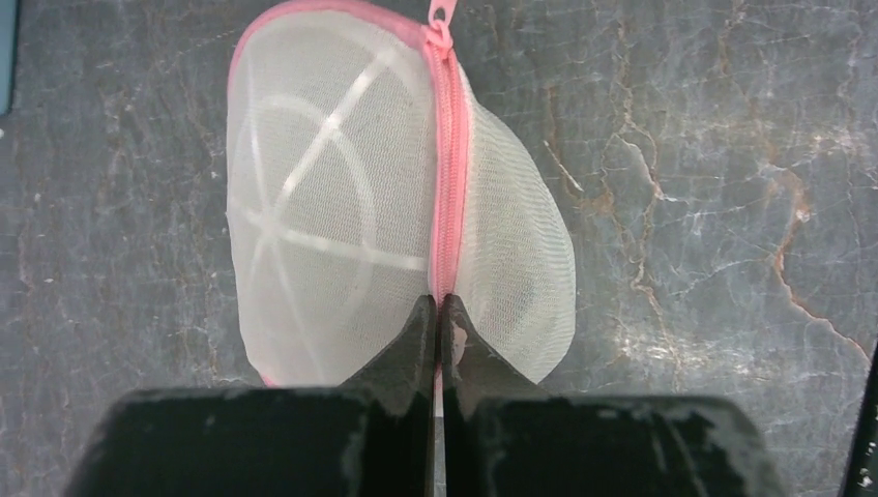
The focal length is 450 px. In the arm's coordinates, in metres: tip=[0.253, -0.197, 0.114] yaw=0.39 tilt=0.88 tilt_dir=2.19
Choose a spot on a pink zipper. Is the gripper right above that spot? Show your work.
Pink zipper: at (452, 126)
Going straight down, the gripper lands at: (490, 276)
Gap right in the image ≈ 0.006 m, ignoring height (the point only appears left of the landing spot because of the viewpoint)
Gap up in the image ≈ 0.057 m
Image right, in the arm's axes = (cos(yaw), sin(yaw)) = (cos(0.39), sin(0.39)) = (0.925, 0.380)
Image up, in the arm's axes = (-sin(yaw), cos(yaw)) = (-0.380, 0.925)
Move = gap right * image right + gap up * image up = 0.006 * (0.925, 0.380) + 0.057 * (-0.380, 0.925) = (-0.016, 0.055) m
Goal = tip + move = (0.253, -0.197) + (-0.016, 0.055) = (0.237, -0.142) m
Distance to move = sqrt((-0.016)^2 + 0.055^2) = 0.057 m
Lined up (within 0.02 m)? 0.057 >= 0.02, so no
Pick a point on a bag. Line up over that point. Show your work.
Bag: at (391, 207)
Going straight down, the gripper lands at: (490, 276)
Gap right in the image ≈ -0.015 m
Gap up in the image ≈ 0.032 m
Image right, in the arm's axes = (cos(yaw), sin(yaw)) = (cos(0.39), sin(0.39)) = (0.925, 0.380)
Image up, in the arm's axes = (-sin(yaw), cos(yaw)) = (-0.380, 0.925)
Move = gap right * image right + gap up * image up = -0.015 * (0.925, 0.380) + 0.032 * (-0.380, 0.925) = (-0.026, 0.024) m
Goal = tip + move = (0.253, -0.197) + (-0.026, 0.024) = (0.227, -0.173) m
Distance to move = sqrt((-0.026)^2 + 0.024^2) = 0.035 m
Lined up to begin with (within 0.02 m)? 0.035 >= 0.02, so no
